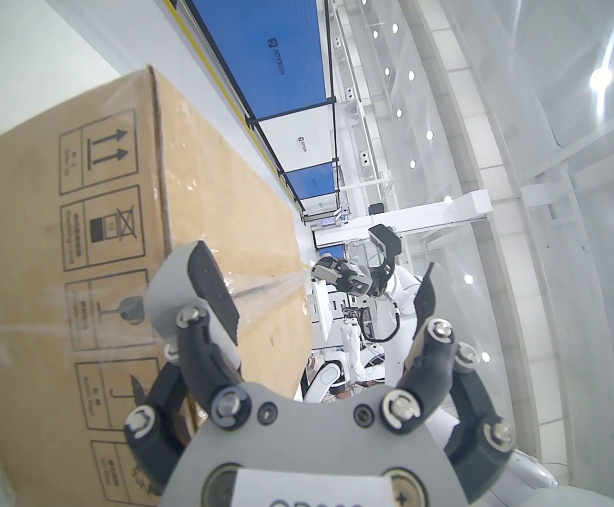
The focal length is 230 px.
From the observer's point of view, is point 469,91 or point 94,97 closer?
point 94,97

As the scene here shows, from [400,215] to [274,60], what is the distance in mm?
4440

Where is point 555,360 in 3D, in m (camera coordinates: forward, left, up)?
(4.274, -5.012, -2.215)

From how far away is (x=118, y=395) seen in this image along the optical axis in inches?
3.84

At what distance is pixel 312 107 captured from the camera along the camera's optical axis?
2.901 m

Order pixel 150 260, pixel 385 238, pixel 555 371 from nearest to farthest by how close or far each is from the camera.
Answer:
pixel 150 260
pixel 385 238
pixel 555 371

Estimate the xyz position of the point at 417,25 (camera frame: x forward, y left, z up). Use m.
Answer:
(5.925, -2.918, 6.426)

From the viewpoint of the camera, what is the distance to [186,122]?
0.128m

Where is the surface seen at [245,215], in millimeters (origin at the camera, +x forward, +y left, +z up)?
(196, 57, 33)

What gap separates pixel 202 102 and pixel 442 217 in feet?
17.963

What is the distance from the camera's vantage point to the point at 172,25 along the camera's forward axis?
152.1 cm

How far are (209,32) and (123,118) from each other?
2.703 m

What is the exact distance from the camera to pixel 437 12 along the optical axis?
5.651m

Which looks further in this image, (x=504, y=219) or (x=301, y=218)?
(x=301, y=218)

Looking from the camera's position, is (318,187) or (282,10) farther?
(318,187)

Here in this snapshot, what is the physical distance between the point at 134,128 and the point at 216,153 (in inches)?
2.32

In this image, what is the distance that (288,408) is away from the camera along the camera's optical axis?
60 millimetres

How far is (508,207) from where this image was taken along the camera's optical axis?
15.862 ft

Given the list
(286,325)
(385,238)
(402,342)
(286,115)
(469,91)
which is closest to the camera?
(286,325)

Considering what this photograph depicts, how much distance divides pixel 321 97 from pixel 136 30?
6.796ft

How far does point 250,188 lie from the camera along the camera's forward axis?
215 millimetres

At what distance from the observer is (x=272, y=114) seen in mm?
2949
